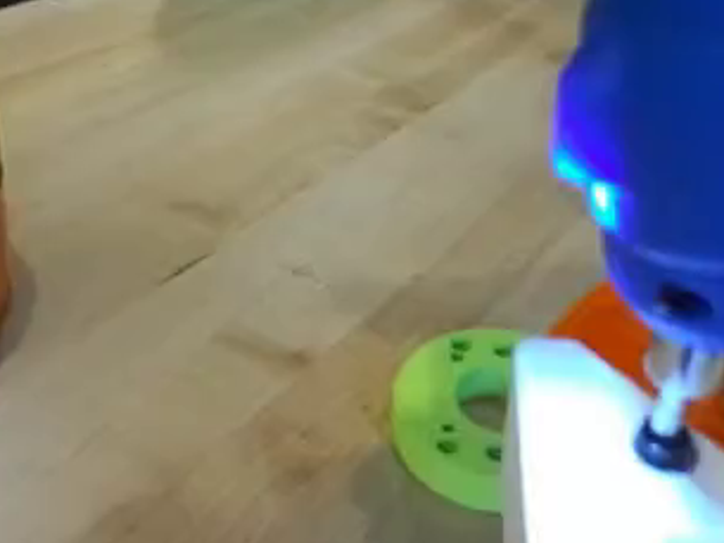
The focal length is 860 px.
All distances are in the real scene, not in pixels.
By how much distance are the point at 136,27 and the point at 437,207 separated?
312 mm

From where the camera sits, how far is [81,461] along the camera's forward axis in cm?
35.6

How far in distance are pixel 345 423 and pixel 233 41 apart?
393mm

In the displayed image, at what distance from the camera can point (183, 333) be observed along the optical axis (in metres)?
0.413

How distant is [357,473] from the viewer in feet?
1.160

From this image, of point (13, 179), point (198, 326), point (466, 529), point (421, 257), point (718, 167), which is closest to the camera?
point (718, 167)

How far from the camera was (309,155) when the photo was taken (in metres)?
0.543

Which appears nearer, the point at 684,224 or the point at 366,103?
the point at 684,224

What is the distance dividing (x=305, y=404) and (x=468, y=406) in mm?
71

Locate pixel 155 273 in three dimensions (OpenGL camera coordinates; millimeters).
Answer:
(-101, -1, -447)

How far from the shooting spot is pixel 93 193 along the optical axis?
49.9 centimetres

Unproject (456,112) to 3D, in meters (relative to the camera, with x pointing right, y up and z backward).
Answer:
(0.067, 0.112, -0.601)

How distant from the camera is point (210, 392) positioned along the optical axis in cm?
38.5

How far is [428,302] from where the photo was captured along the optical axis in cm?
43.7

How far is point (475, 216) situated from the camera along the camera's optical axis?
0.500 metres

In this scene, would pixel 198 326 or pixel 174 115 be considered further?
pixel 174 115

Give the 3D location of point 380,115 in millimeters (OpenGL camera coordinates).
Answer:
(14, 107, -592)

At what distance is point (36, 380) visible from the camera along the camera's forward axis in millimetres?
388

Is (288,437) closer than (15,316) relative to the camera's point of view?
Yes

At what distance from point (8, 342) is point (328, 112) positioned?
0.266 metres

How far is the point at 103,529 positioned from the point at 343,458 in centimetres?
9.1

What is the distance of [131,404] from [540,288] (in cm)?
20.7

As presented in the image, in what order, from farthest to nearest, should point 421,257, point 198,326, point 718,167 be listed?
1. point 421,257
2. point 198,326
3. point 718,167
